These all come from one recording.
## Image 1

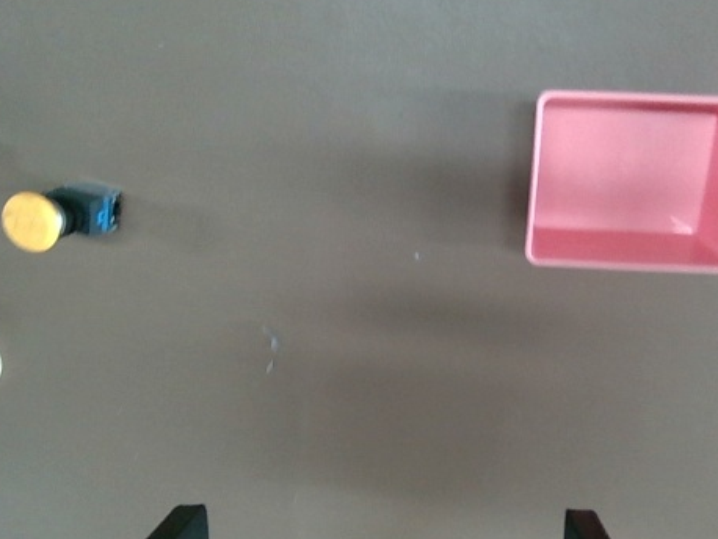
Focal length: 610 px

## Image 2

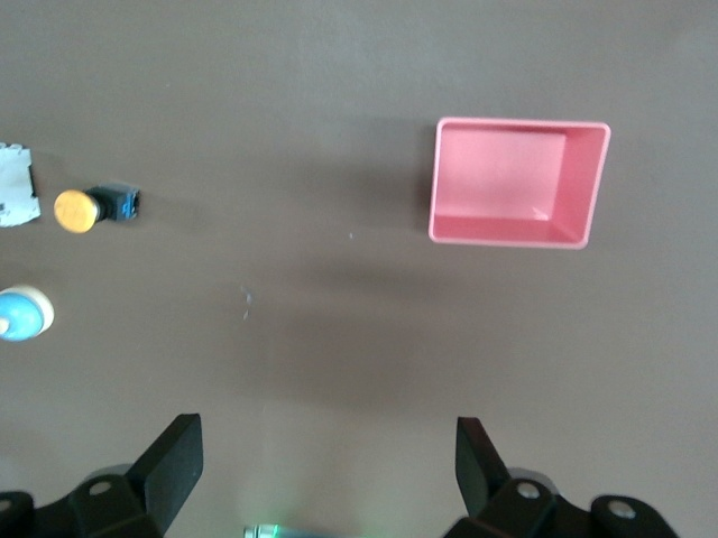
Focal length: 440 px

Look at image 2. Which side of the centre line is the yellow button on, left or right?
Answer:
Left
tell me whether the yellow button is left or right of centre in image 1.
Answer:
Left
